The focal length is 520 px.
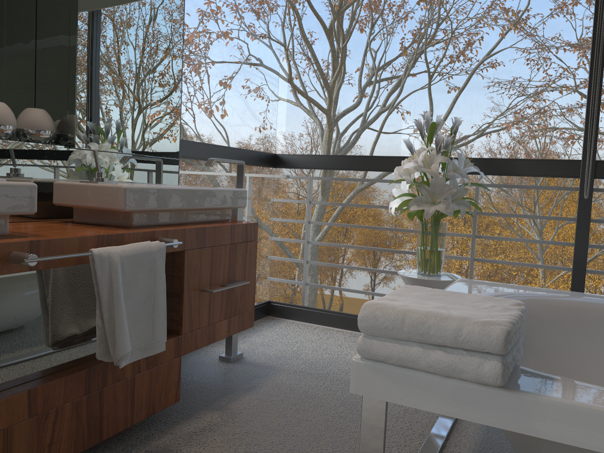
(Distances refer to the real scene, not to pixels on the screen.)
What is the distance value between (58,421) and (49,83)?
127 cm

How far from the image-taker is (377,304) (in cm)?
115

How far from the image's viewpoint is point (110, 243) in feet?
5.26

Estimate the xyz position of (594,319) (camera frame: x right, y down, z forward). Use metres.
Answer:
(1.09, 0.37, 1.95)

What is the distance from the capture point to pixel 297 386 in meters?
2.31

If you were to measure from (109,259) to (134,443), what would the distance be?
679 millimetres

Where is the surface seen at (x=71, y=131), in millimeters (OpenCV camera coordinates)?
(-880, -342, 1999)

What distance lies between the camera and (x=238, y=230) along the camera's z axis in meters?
2.23

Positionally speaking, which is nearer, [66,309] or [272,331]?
[66,309]

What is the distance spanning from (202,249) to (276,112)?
13.4 ft

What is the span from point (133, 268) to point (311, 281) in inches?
608

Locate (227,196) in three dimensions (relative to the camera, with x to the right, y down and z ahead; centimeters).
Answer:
(-32, -11, 224)

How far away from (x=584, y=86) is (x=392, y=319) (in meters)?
12.6

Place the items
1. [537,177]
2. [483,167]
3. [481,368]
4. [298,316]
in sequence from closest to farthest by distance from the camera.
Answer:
[481,368] < [483,167] < [298,316] < [537,177]

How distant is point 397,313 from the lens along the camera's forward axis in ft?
3.66

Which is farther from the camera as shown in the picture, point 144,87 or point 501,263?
point 501,263

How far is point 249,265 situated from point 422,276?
2.70 ft

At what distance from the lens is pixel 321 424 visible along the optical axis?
1.95 metres

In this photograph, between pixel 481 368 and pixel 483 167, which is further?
pixel 483 167

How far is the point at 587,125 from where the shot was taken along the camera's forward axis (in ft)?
8.55

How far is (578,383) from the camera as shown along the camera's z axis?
1.08 m

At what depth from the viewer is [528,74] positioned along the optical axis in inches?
177

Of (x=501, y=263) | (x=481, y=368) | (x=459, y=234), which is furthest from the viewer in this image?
(x=459, y=234)
